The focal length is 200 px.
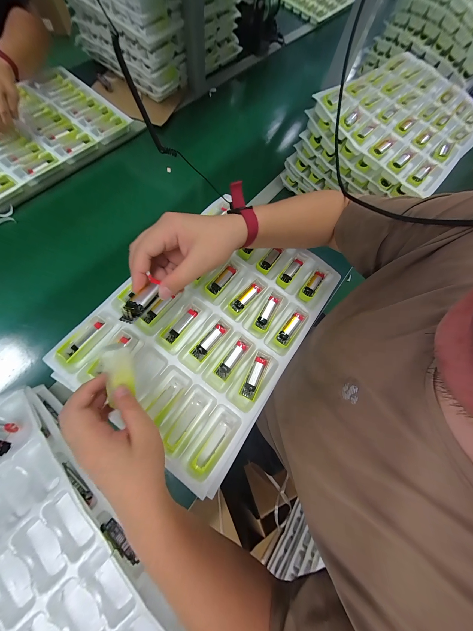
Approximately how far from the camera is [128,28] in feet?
1.78

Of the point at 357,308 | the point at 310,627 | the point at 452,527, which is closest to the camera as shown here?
the point at 452,527

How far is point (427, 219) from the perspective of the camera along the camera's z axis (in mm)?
228

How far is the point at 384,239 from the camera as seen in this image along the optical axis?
27.0 centimetres

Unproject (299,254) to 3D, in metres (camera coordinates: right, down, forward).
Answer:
(0.132, -0.129, 0.426)

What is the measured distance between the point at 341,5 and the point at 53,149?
1733mm

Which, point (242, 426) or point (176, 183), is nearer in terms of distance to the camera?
point (242, 426)

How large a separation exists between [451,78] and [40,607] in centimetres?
138.9

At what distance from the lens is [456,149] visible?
1.546ft

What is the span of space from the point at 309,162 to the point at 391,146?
17.0 centimetres

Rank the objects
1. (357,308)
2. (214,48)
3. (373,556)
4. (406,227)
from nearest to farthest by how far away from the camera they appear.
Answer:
(373,556), (406,227), (357,308), (214,48)

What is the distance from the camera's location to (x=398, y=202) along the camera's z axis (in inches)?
10.92

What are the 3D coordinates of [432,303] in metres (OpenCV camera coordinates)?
(0.190, -0.012, 0.196)

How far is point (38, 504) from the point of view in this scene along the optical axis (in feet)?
0.90

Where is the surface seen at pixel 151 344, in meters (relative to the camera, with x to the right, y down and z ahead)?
(-0.139, 0.047, 0.332)

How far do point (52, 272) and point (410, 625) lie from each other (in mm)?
743

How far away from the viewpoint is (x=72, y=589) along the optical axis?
0.877ft

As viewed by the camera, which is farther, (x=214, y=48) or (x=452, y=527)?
(x=214, y=48)

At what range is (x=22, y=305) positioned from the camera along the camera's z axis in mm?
464

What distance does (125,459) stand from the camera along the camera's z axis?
0.657ft

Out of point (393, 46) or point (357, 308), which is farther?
point (393, 46)

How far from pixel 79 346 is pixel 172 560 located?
0.969 ft

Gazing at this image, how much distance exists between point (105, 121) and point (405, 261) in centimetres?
83.5
